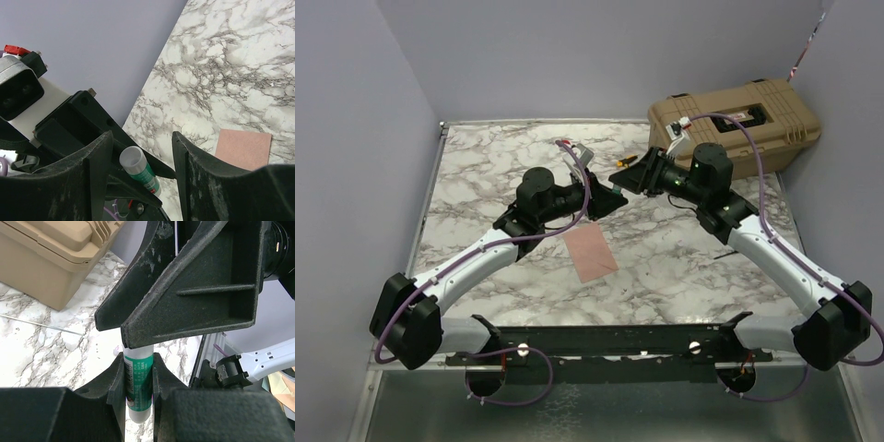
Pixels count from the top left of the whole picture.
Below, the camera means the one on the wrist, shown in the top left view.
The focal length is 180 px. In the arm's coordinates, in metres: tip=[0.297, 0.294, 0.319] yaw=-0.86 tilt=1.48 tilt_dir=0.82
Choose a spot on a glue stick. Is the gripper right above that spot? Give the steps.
Glue stick: pixel (141, 170)
Spot straight below the gripper: (272, 181)
Error right in the picture ≈ -0.007 m
Error up in the picture ≈ -0.026 m, ignoring height (the point only appears above the landing spot because of the viewpoint)
Picture right, in the arm's axes = (cos(yaw), sin(yaw)) = (cos(-0.86), sin(-0.86)) = (0.652, -0.758)
Picture up, in the arm's axes = (-sin(yaw), cos(yaw)) = (0.758, 0.652)
Move = error right × picture right + error up × picture up = -0.007 × (0.652, -0.758) + (-0.026) × (0.758, 0.652) = (-0.024, -0.012) m
Goal = tip + move = (0.297, 0.294) + (-0.024, -0.012) = (0.273, 0.282) m
Length of the move = √((-0.024)² + (-0.012)²) = 0.027 m
Lined up (within 0.02 m)? 0.027 ≥ 0.02, so no
